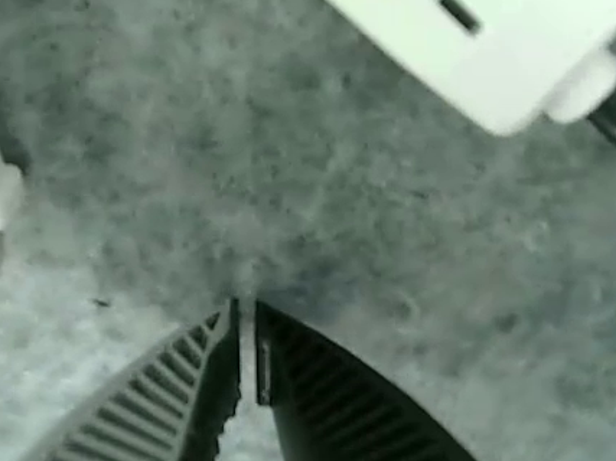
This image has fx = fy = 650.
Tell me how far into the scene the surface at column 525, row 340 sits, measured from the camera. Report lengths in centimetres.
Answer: 11.5
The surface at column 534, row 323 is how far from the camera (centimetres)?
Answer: 11.3
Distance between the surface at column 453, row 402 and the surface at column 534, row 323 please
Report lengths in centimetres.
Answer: 2.1
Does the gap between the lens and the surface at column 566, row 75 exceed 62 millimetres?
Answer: yes
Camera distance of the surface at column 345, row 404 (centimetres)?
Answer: 9.5
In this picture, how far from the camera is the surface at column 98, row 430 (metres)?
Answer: 0.089
